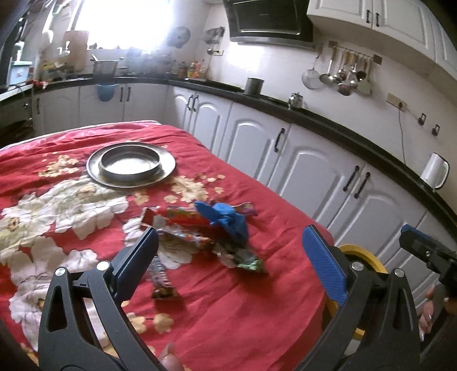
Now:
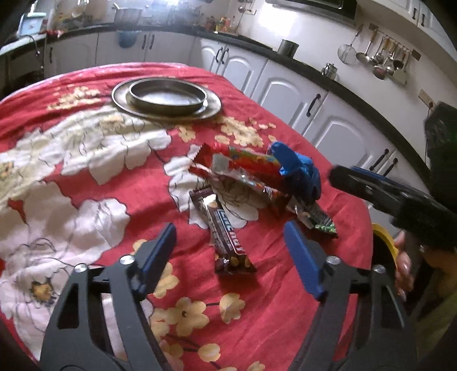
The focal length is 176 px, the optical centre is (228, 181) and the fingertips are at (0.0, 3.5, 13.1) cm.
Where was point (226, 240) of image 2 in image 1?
[157, 276]
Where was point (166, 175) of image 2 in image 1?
[123, 233]
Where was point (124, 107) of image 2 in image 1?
[95, 177]
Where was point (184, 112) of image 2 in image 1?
[141, 178]
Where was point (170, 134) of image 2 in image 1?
[128, 200]
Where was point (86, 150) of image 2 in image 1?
[70, 214]
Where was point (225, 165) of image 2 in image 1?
[163, 223]
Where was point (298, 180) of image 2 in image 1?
[220, 229]
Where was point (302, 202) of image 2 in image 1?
[228, 246]
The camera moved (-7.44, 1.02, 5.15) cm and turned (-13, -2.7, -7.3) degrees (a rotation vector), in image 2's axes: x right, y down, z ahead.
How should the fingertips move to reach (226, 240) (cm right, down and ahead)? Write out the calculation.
Match in image 1: (157, 276)
Lens distortion: too large to triangulate
Depth ≈ 12.3 cm
Right of the camera = (x − centre x) × depth ÷ focal length = (226 − 228) × 12.3 ÷ 176 = -0.1 cm
Down from the camera = (y − centre y) × depth ÷ focal length = (240 − 181) × 12.3 ÷ 176 = 4.1 cm
From the fingertips = (right, down, depth) − fingertips = (-0.1, 4.1, 12.3) − (0.0, 3.5, 13.1) = (-0.1, 0.6, -0.8) cm
Would closing now pinch that exact spot? yes
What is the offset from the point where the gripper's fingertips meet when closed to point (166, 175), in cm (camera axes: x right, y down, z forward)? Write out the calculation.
Match in image 1: (123, 233)
Lens distortion: too large to triangulate
Depth ≈ 15.8 cm
Right of the camera ≈ -5.8 cm
Down from the camera ≈ -0.6 cm
From the fingertips = (right, down, depth) − fingertips = (-5.8, -0.6, 15.8) − (0.0, 3.5, 13.1) = (-5.8, -4.1, 2.7) cm
Would closing now pinch that exact spot? no
